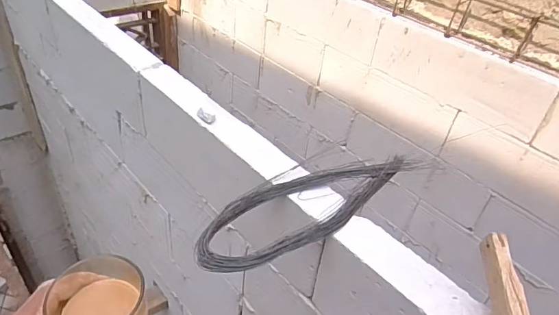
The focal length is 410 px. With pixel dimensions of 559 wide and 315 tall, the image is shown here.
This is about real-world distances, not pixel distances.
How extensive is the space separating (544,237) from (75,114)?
65.63 inches

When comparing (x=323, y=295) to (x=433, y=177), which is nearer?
(x=323, y=295)

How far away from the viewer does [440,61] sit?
134.8cm

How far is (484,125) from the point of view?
1.306 m

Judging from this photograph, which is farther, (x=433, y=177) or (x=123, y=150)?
(x=433, y=177)

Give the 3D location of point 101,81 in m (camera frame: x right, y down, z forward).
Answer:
(-0.518, -0.220, 1.197)

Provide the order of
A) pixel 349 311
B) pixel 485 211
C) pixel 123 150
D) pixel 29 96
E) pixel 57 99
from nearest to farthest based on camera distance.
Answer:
pixel 349 311 < pixel 123 150 < pixel 485 211 < pixel 57 99 < pixel 29 96

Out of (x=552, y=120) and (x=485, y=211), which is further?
(x=485, y=211)

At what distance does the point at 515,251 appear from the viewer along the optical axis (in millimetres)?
1394

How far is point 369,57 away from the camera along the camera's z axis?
1.547 meters

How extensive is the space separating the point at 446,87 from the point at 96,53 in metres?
1.081

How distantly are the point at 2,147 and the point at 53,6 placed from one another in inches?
57.21

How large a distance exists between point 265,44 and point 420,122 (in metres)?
0.857

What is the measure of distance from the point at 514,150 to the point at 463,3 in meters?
0.487

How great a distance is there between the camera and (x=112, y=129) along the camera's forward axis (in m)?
1.272

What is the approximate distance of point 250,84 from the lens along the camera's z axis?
2.175 metres

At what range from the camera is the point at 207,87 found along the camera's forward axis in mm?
2476

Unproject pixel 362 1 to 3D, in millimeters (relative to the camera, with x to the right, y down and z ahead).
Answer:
(300, -564, 1480)

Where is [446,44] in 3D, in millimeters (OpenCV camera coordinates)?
(533, -359, 1309)

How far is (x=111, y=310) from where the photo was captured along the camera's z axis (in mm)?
345

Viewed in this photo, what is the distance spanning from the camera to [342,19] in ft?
5.150

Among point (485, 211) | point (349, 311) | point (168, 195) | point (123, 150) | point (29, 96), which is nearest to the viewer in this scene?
point (349, 311)

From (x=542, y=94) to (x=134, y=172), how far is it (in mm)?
1202
